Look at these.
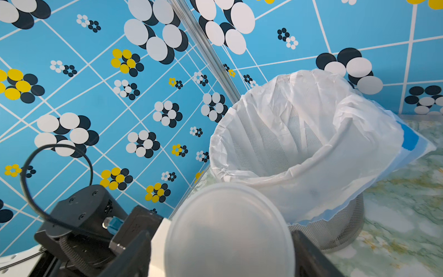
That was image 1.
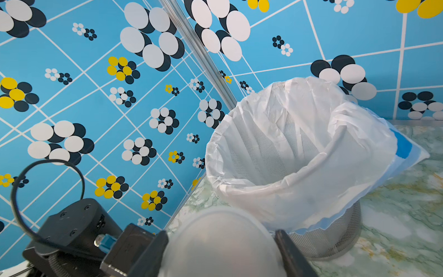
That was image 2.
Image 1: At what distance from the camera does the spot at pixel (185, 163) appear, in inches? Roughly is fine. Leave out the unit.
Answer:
31
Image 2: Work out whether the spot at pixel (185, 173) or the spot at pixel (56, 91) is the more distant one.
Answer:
spot at pixel (185, 173)
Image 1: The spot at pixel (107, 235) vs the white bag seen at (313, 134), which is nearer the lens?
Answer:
spot at pixel (107, 235)
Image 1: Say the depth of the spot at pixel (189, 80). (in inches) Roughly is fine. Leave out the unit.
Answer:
29
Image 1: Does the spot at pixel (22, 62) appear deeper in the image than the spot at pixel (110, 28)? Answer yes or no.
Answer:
No
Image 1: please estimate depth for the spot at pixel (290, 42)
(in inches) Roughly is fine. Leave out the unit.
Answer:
21
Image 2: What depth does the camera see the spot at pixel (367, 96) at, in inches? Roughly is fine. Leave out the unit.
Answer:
20
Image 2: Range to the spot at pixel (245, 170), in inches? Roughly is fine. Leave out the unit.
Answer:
16
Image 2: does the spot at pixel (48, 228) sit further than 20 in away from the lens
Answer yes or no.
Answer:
No
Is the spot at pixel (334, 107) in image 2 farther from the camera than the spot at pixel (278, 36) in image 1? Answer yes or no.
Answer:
No
